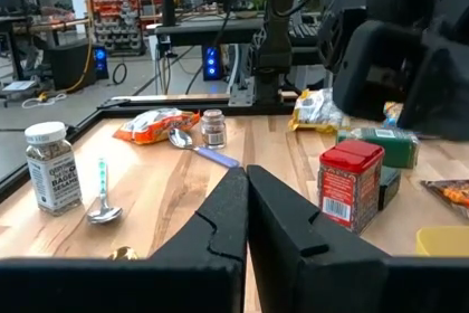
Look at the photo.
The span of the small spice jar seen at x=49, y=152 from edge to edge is 5.3 centimetres.
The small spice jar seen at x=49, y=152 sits 42.8 centimetres from the camera.
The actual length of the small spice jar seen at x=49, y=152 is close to 11.4 centimetres.
